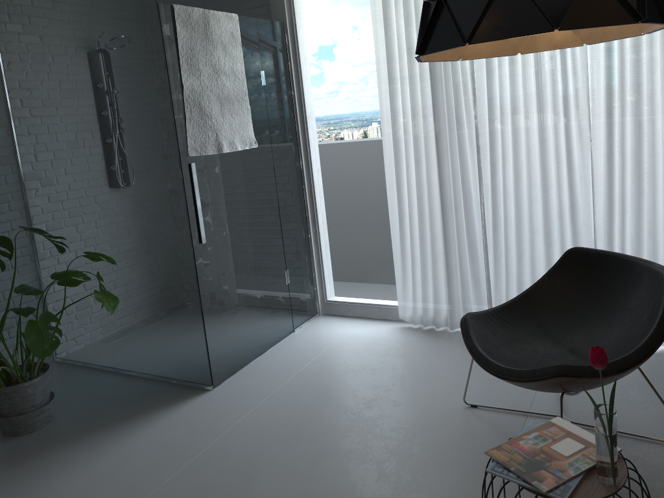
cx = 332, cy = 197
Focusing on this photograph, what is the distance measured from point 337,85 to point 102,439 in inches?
99.1

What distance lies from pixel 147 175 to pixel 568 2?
252cm

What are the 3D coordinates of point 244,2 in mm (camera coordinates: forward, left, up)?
(4146, 636, 1411)

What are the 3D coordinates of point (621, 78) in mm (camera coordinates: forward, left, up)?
(2953, -1493, 614)

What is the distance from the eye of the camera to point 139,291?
3361 millimetres

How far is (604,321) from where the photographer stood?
2.57m

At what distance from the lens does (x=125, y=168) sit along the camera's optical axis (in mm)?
3233

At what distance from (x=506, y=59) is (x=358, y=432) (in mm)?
2152

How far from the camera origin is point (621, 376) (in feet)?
6.96

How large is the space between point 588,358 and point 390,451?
3.07 ft

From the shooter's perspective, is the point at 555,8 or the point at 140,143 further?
the point at 140,143

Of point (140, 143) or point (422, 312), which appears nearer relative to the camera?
point (140, 143)

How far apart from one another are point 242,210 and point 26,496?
175 centimetres

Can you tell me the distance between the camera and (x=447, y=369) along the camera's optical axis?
3153 mm

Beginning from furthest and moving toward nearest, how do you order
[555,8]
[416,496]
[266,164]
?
[266,164] > [416,496] > [555,8]

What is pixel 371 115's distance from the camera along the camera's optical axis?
382 centimetres

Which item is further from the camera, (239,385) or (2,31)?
(2,31)

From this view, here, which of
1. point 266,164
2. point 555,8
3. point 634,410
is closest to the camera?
point 555,8

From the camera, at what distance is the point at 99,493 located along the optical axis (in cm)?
239

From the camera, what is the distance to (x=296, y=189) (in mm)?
3996

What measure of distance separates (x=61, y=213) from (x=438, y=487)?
8.91 ft

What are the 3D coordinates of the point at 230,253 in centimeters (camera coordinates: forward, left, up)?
(336, 60, -32)

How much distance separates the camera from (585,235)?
3.20 metres
